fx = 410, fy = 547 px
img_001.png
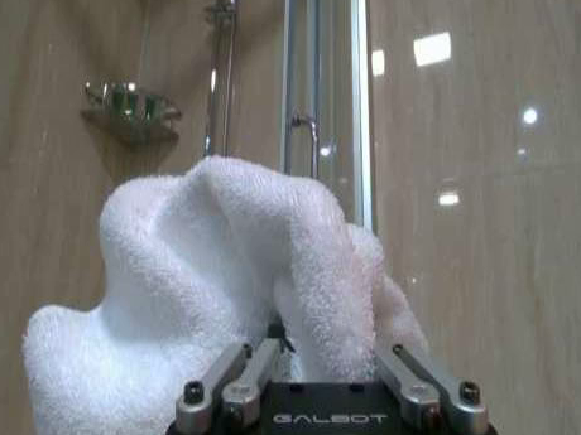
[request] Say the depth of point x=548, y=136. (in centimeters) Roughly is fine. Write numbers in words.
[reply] seventy-two centimetres
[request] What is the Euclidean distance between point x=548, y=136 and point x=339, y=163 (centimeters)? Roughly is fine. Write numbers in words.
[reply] thirty-seven centimetres
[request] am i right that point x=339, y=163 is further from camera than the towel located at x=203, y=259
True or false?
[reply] true
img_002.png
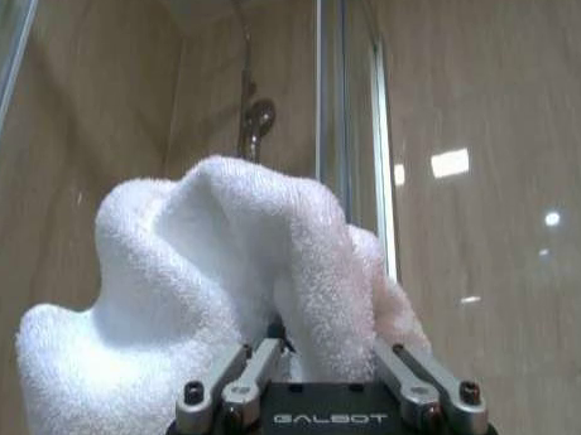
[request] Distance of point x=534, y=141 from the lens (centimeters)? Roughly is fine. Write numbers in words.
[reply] eighty-one centimetres
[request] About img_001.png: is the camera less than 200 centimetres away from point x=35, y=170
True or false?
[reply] true
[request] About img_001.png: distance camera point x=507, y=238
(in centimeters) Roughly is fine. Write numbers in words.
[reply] seventy-one centimetres
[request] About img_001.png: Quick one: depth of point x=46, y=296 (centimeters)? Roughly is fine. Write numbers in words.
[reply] ninety-one centimetres
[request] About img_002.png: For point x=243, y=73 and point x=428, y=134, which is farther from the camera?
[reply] point x=243, y=73
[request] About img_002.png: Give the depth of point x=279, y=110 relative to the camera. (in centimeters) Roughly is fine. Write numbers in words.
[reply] one hundred nine centimetres
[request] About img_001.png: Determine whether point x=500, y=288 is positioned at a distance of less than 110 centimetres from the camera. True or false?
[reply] true
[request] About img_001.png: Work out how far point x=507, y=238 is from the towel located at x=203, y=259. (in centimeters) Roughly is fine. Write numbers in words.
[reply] sixty-six centimetres
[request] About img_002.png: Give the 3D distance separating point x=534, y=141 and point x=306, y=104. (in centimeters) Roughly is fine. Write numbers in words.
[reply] fifty-two centimetres
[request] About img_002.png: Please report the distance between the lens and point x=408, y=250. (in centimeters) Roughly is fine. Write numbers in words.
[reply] eighty-five centimetres
